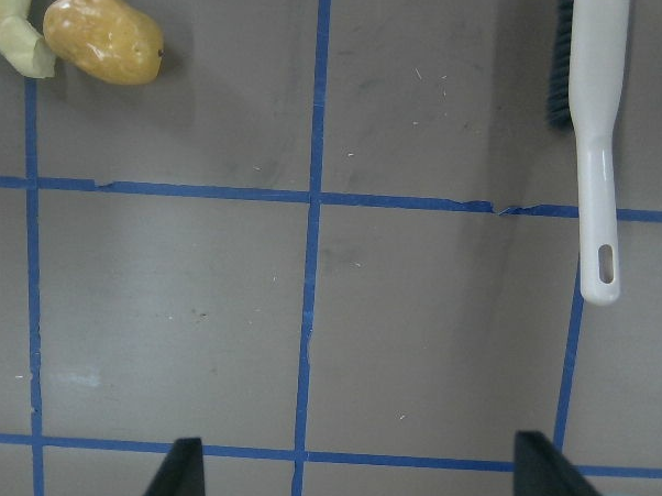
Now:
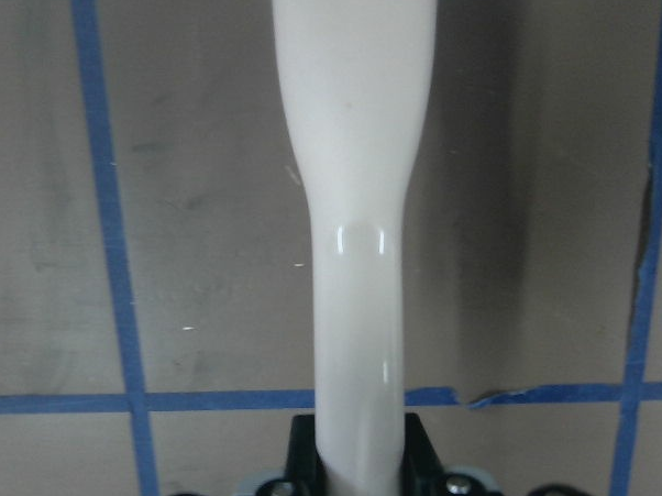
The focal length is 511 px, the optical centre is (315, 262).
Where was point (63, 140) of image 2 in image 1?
[302, 45]
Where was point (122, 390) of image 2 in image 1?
[307, 189]
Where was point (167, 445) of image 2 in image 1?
[327, 226]
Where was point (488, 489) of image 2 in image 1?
on the gripper
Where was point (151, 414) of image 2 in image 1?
[321, 205]
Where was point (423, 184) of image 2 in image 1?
[484, 84]
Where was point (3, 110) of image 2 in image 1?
[274, 27]
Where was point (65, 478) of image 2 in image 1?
[264, 243]
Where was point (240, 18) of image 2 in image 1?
out of view
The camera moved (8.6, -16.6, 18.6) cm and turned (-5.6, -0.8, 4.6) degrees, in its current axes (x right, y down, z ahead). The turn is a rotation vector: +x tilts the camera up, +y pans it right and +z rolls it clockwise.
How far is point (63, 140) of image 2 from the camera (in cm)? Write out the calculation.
In image 1: (302, 45)
Lens distortion: small
Corrected for the turn = (302, 45) rotated by (5.6, 0.8, -4.6) degrees = (288, -15)
Disparity in x = 288 - 63 = 225 px
Pixels from centre = 288 - 315 = -27 px
Depth = (focal length * move right - pixels from centre * move ahead) / disparity = (511 * 8.6 - (-27) * 18.6) / 225 = (4394.6 - (-502.2)) / 225 = 4896.8 / 225 = 21.8 cm
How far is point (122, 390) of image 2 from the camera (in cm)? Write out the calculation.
In image 1: (307, 189)
Lens distortion: small
Corrected for the turn = (307, 189) rotated by (5.6, 0.8, -4.6) degrees = (306, 138)
Disparity in y = 138 - 390 = -252 px
Pixels from centre = 138 - 262 = -124 px
Depth = (focal length * move down - pixels from centre * move ahead) / disparity = (511 * (-16.6) - (-124) * 18.6) / (-252) = (-8482.6 - (-2306.4)) / (-252) = -6176.2 / (-252) = 24.5 cm
